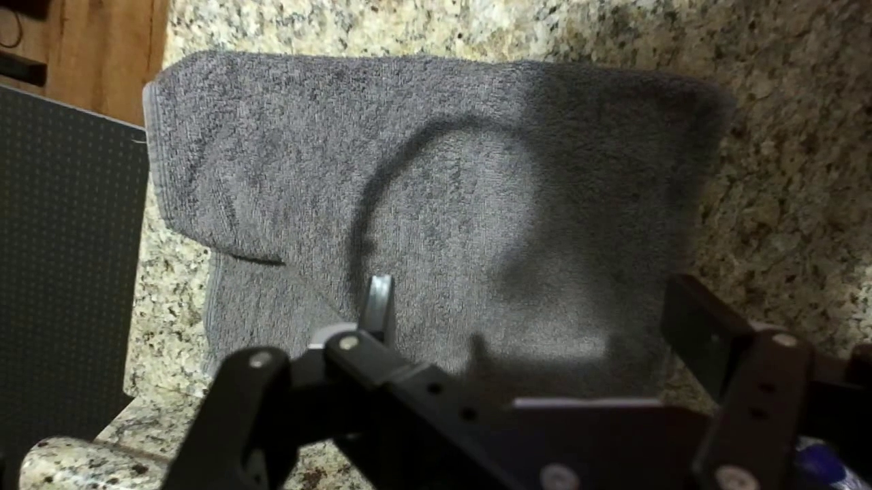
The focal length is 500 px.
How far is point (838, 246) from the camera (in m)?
0.390
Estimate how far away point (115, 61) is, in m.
1.198
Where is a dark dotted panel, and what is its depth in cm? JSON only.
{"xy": [61, 272], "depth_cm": 134.3}
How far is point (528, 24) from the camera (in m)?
0.348
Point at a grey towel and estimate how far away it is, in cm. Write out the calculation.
Pixel: (307, 150)
Opposite edges: (160, 212), (691, 235)
Apparent span = √((691 − 160)² + (235 − 212)²) = 531 px
Actual span ≈ 39.2 cm
Depth = focal length × actual span / apparent span = 500 × 39.2 / 531 = 36.9 cm
